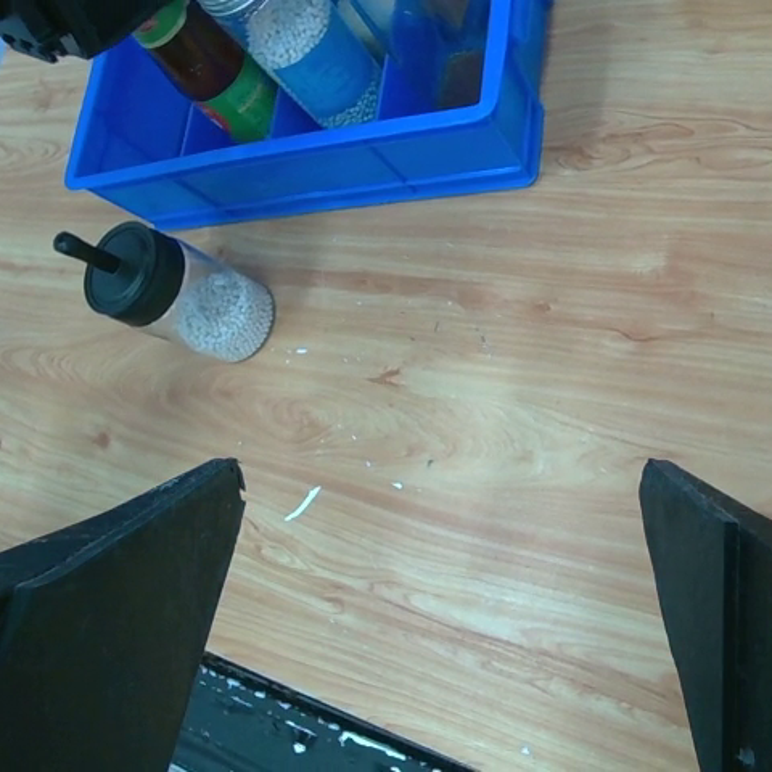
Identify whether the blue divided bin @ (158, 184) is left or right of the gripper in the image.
Easy: left.
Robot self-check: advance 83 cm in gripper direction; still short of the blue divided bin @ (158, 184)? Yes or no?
No
